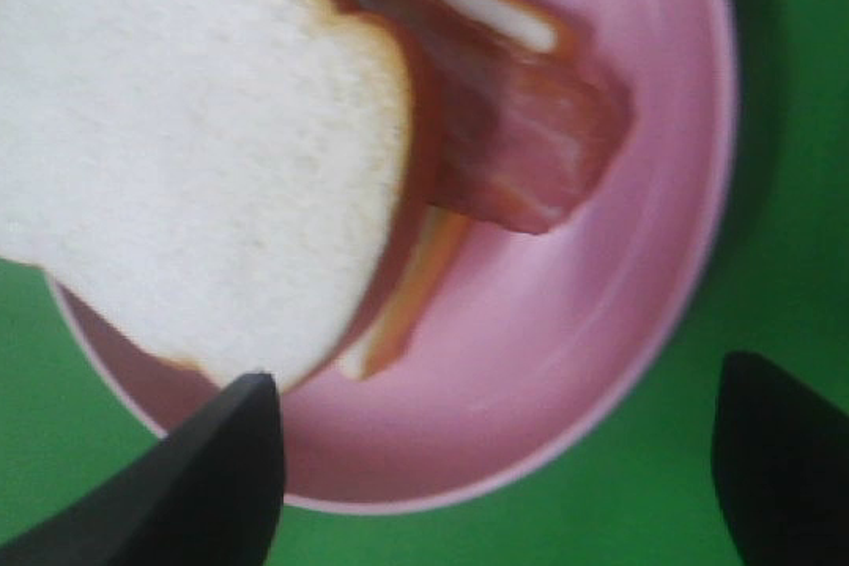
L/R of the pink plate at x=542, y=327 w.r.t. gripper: Right
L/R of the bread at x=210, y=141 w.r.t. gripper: Left
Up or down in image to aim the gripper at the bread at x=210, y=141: Up
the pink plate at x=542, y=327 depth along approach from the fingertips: 3.3 inches
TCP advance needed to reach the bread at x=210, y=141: 3.1 inches
